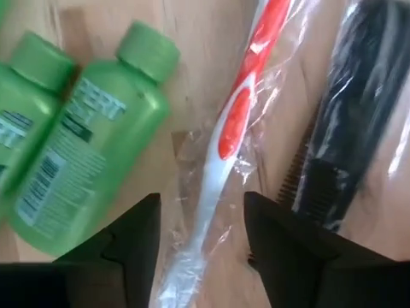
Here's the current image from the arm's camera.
As viewed from the wrist camera, by how much is the wrapped comb @ (354,112) above or below the gripper's line? Answer in centimetres.
up by 3.2 cm
what sideways move puts the gripper in line with the wrapped comb @ (354,112)? Answer in centimetres.
right by 6.2 cm
distance camera the wrapped comb @ (354,112)
Answer in centimetres.
11.4 cm
